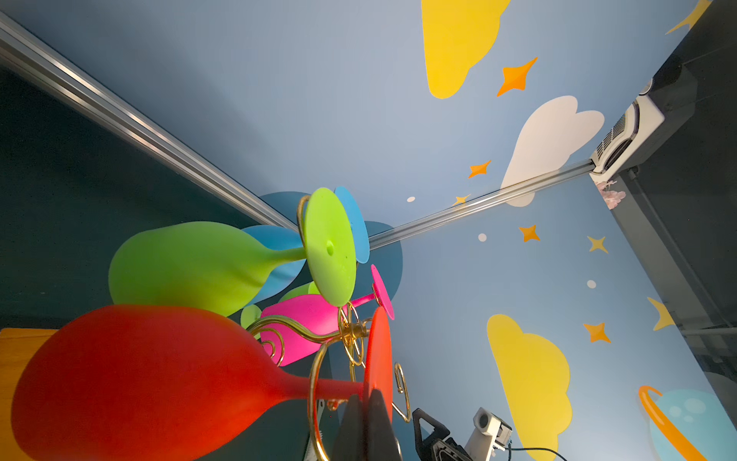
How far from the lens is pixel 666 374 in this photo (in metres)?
0.627

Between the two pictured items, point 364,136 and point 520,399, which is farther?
point 520,399

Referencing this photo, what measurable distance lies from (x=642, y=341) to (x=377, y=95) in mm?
851

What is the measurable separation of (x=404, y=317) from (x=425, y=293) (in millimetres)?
101

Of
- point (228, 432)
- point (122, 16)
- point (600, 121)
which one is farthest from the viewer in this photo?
point (600, 121)

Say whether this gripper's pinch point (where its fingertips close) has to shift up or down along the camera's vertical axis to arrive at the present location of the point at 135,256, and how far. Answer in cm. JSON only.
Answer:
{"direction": "up", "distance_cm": 5.1}

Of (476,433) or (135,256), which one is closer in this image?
(135,256)

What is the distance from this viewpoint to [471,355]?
0.769 meters

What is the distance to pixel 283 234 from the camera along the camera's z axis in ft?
0.889

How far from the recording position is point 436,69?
41.6 centimetres

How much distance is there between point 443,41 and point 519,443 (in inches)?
34.13

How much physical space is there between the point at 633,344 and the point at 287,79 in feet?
3.159

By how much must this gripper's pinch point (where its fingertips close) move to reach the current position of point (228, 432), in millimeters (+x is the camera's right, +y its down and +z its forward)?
(-53, 15, 10)

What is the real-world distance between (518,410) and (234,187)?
2.869 ft

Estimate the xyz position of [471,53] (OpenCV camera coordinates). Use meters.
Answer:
(0.171, -0.296, 0.404)

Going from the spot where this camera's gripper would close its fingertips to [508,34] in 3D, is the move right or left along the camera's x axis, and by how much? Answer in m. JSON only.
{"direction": "right", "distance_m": 0.220}

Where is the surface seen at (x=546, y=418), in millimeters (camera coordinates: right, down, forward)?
(483, 396, 679)

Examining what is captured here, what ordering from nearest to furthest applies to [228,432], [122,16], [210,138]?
[228,432] → [122,16] → [210,138]

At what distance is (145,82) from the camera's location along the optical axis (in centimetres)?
35.0

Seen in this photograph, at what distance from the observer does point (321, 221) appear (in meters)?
0.135

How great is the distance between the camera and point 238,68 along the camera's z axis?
14.13 inches

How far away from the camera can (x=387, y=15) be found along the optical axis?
1.100 feet

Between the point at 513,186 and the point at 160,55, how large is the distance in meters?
0.879

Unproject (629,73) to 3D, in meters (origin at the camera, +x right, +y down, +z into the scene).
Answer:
(0.515, -0.332, 0.502)

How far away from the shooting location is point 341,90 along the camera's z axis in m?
0.416

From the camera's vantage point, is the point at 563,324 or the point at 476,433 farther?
the point at 563,324

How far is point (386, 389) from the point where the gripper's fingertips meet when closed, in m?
0.025
